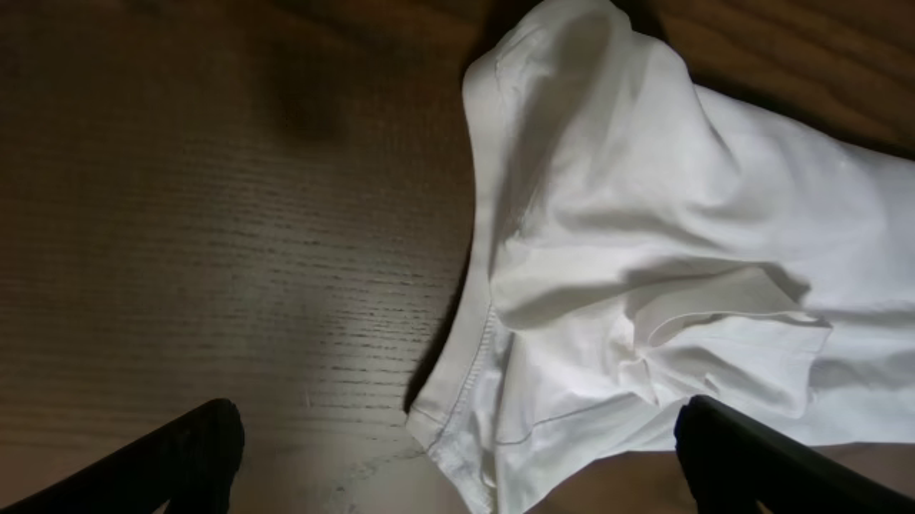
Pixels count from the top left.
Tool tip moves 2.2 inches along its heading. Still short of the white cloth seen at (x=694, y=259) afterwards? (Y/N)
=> Y
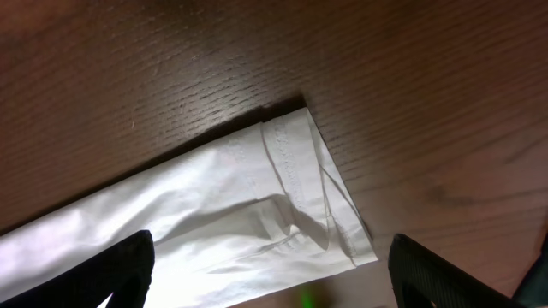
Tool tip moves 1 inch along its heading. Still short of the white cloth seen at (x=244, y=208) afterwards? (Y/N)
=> Y
